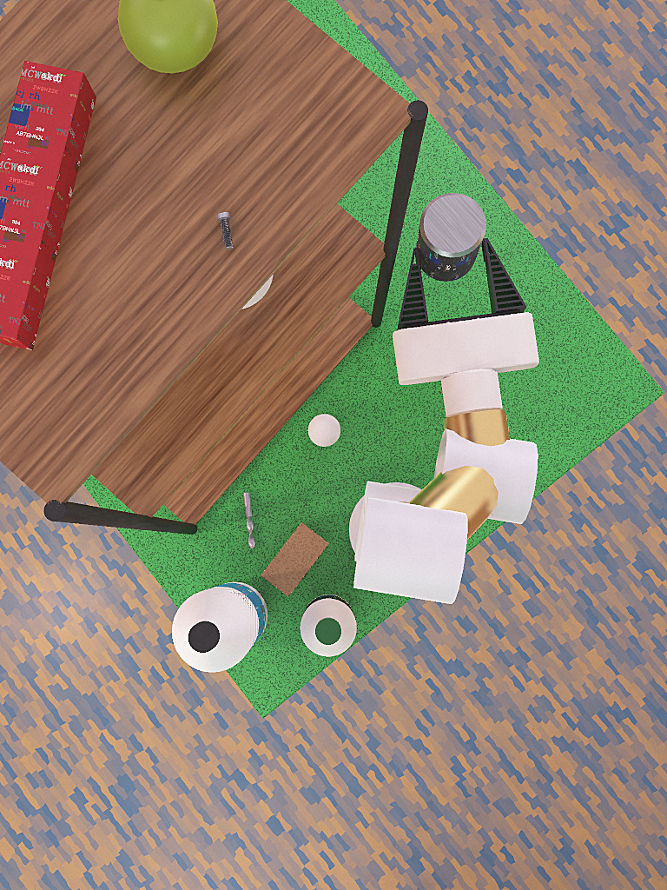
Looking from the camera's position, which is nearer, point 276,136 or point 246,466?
point 276,136

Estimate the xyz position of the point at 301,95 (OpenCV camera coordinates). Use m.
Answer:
(-0.022, -0.246, 0.674)

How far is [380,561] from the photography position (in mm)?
943

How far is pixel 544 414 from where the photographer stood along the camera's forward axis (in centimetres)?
129.2

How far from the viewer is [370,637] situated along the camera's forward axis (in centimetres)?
203.4

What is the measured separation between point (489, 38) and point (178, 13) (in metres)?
1.748

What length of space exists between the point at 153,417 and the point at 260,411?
32.9 centimetres

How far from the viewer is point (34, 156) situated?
63.1cm

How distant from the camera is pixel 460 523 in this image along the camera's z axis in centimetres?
95.9

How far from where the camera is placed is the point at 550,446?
1288 mm

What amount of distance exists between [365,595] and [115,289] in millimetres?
707

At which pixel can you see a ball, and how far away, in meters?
(324, 430), 1.246 meters

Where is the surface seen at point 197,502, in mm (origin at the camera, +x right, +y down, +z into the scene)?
(-180, 77, 1270)

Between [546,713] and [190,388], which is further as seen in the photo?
[546,713]

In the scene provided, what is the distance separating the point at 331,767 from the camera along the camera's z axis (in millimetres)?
2005

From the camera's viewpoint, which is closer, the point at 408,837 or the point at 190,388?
the point at 190,388

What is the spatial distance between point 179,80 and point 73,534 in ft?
4.988

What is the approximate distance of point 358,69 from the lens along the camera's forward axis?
676 millimetres
